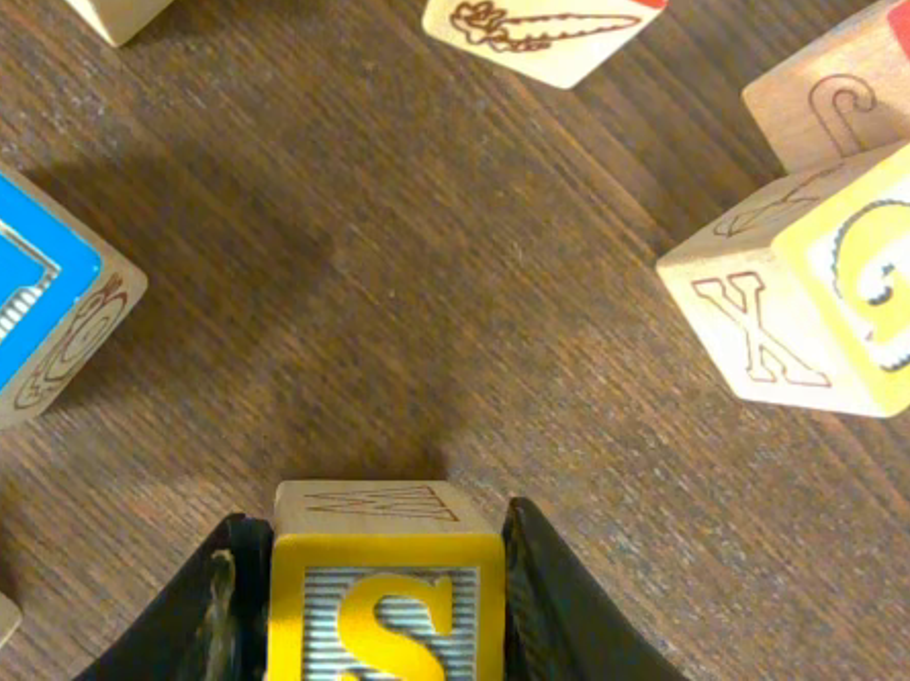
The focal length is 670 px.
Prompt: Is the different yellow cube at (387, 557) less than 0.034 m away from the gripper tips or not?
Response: Yep

